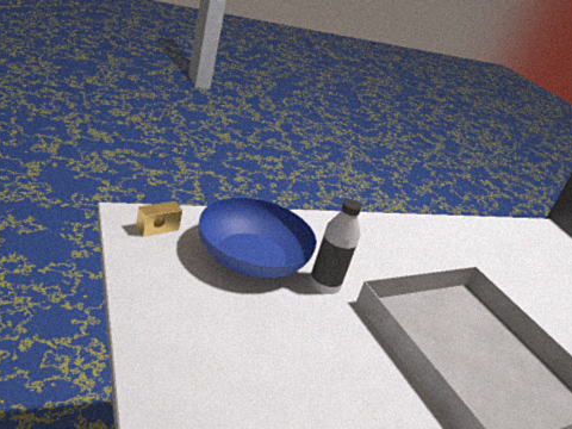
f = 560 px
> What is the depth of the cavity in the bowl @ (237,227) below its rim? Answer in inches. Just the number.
2
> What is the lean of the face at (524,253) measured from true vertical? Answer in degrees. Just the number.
90
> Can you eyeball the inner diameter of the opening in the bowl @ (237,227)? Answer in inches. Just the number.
8
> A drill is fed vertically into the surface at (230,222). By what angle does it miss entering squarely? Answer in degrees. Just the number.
35
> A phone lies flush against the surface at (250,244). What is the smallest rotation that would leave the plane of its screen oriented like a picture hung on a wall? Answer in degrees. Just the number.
90
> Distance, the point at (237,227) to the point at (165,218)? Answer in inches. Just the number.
5
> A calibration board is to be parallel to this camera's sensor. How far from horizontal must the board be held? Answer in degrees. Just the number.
60
